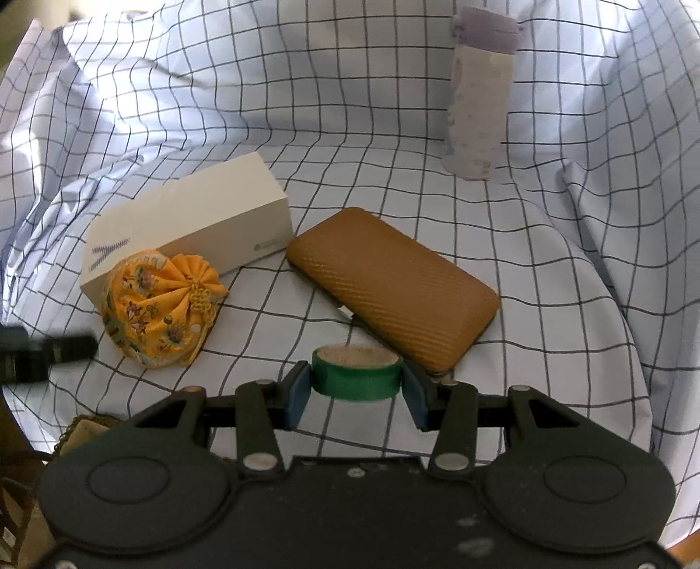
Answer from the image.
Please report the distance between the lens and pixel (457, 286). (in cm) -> 21.1
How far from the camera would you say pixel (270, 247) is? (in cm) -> 25.5
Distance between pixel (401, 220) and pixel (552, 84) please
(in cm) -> 25.2
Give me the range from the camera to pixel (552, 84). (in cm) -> 26.8
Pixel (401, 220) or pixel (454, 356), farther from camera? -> pixel (401, 220)
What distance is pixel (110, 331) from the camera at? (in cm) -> 17.1
